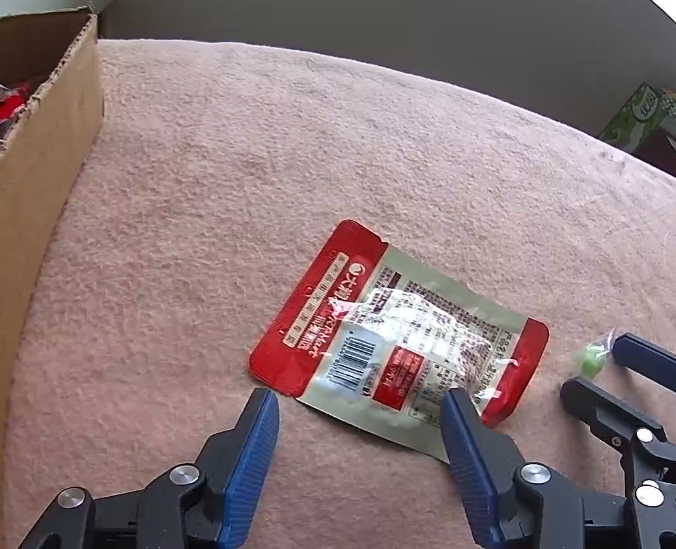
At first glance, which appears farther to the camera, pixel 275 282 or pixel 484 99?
pixel 484 99

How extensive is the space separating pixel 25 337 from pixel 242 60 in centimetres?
20.4

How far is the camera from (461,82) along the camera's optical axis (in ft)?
2.396

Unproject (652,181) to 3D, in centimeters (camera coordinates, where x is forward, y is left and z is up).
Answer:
(32.2, -33.3, 10.5)

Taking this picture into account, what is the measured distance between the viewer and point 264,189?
0.177 meters

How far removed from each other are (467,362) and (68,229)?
0.173 meters

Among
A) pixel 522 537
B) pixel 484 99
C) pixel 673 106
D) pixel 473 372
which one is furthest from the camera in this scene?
pixel 673 106

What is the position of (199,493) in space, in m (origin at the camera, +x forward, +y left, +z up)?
(0.070, 0.029, -0.044)

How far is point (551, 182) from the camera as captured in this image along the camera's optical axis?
0.810 ft

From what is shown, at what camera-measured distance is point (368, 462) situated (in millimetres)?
124

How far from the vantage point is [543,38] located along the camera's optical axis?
619 millimetres

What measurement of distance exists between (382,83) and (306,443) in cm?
22.9

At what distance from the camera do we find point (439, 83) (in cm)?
27.5

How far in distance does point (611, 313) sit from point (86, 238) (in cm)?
27.5

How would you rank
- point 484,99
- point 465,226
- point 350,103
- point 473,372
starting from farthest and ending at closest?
point 484,99
point 350,103
point 465,226
point 473,372

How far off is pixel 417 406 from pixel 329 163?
0.124m

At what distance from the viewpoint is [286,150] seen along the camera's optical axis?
0.194 m

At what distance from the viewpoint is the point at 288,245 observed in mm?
165

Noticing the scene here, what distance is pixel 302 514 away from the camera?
0.363 ft

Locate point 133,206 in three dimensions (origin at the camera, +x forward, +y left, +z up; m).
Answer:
(0.155, 0.088, 0.030)

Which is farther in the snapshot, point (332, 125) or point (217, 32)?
point (217, 32)

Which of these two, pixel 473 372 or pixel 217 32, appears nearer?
pixel 473 372

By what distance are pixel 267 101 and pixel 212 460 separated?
191 mm
